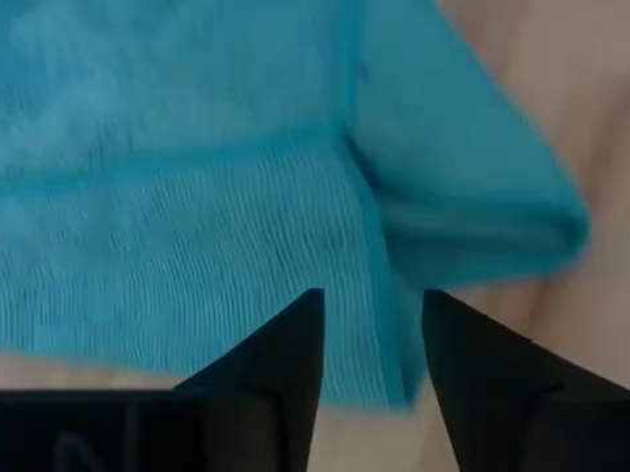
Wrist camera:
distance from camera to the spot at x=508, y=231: 4.6 in
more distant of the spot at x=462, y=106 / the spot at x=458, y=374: the spot at x=462, y=106
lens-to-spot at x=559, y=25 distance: 4.6 in
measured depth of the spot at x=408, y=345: 4.9 in
